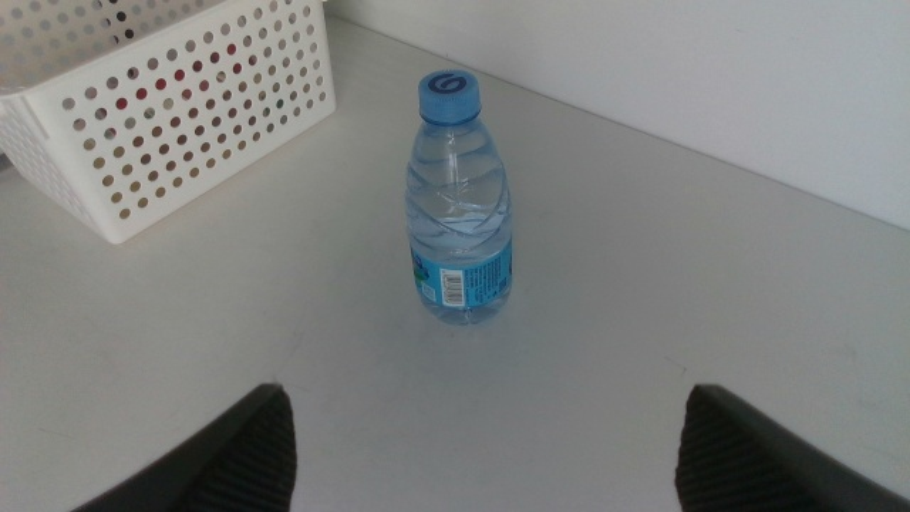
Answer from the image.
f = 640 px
Of the two objects, the bottle and the blue cap at (x=447, y=90), the one with the shorter real length is the blue cap.
The bottle lies, in relation to the basket at (x=159, y=90), on the right side of it in the image.
For the bottle versus the blue cap at (x=447, y=90) in the camera frame, the vertical direction is down.
Horizontal move in the image needed to bring the basket at (x=159, y=90) to the blue cap at (x=447, y=90): right.
The vertical direction in the picture that takes the bottle to the basket at (x=159, y=90) is up.
